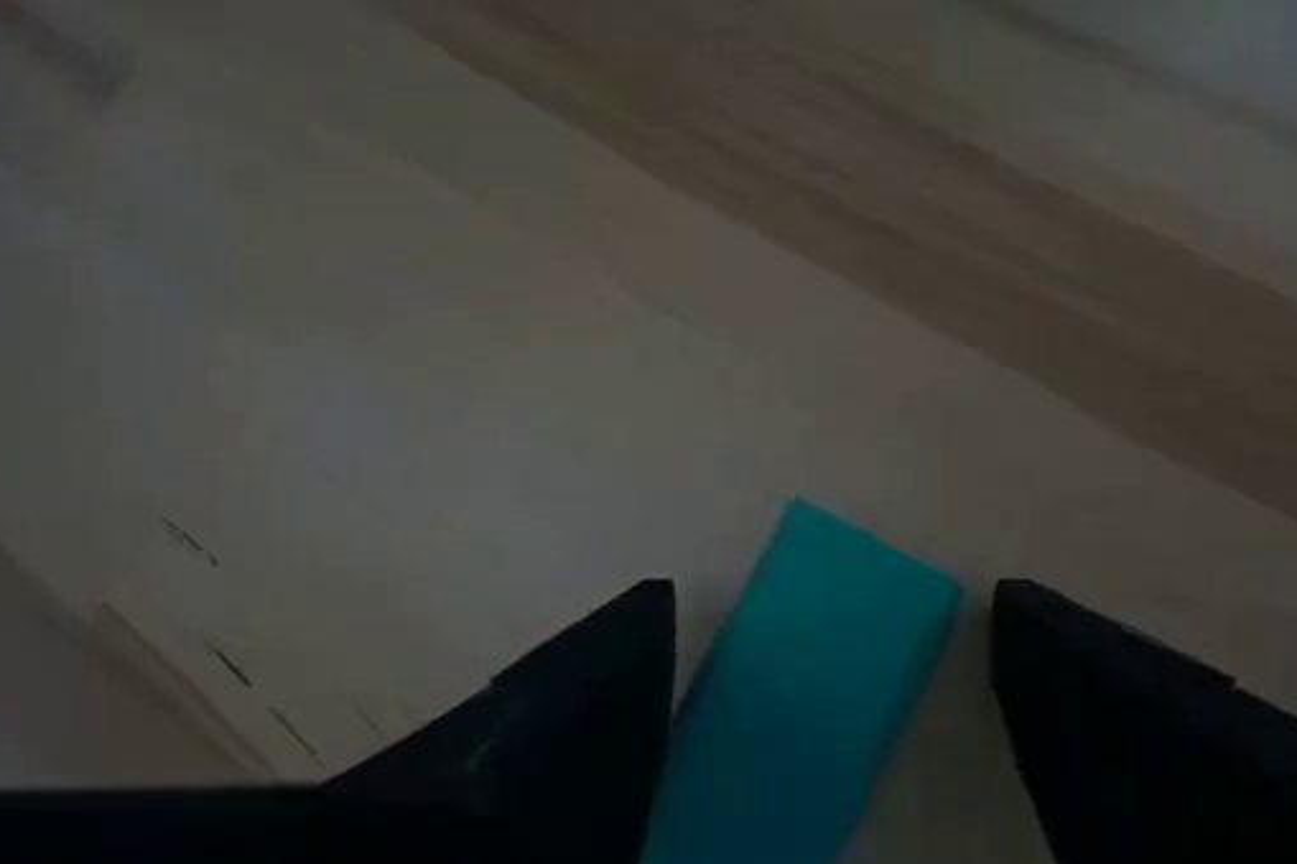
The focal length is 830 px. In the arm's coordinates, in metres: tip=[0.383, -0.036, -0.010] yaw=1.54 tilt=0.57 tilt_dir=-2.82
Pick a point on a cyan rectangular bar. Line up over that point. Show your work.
Cyan rectangular bar: at (793, 676)
Where the gripper would land: (841, 605)
Offset right in the picture ≈ -0.005 m
Offset up in the picture ≈ -0.009 m
Picture right, in the arm's axes = (cos(yaw), sin(yaw)) = (cos(1.54), sin(1.54)) = (0.031, 1.000)
Picture up, in the arm's axes = (-sin(yaw), cos(yaw)) = (-1.000, 0.031)
Move = offset right × picture right + offset up × picture up = -0.005 × (0.031, 1.000) + (-0.009) × (-1.000, 0.031) = (0.009, -0.005) m
Goal = tip + move = (0.383, -0.036) + (0.009, -0.005) = (0.392, -0.041) m
Distance to move = √(0.009² + (-0.005)²) = 0.010 m
Lined up to begin with (within 0.02 m)? 0.010 < 0.02, so yes
